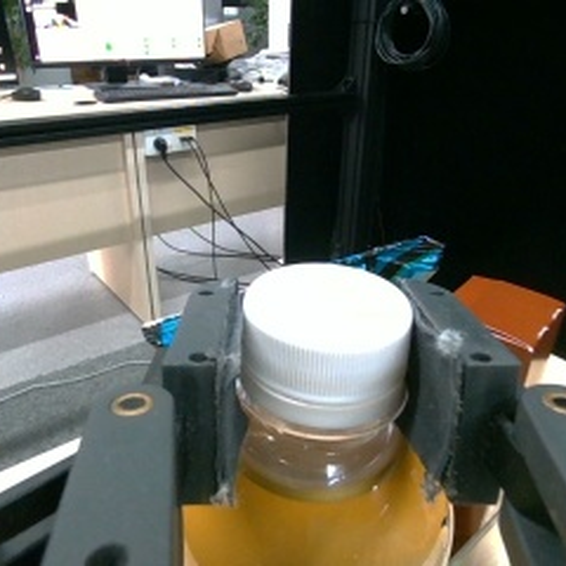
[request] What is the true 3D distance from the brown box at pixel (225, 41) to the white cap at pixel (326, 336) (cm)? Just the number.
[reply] 205.5
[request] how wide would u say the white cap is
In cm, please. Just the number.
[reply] 2.5
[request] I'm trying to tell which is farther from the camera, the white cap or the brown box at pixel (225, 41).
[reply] brown box
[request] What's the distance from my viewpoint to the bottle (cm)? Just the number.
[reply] 8.3
